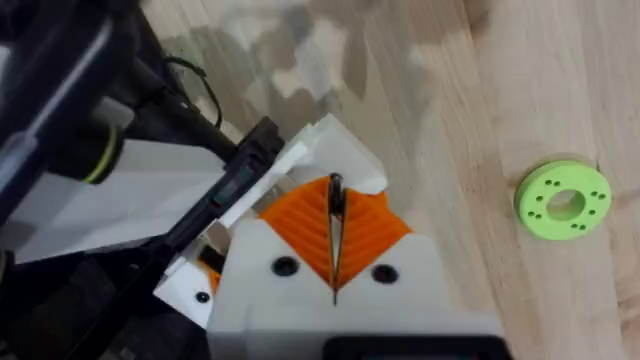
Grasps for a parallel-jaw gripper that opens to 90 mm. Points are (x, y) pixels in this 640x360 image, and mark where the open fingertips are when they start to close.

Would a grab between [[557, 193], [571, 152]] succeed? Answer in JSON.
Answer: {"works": true}

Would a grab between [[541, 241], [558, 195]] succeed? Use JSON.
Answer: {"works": true}

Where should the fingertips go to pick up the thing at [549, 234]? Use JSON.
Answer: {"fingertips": [[517, 230], [559, 195]]}

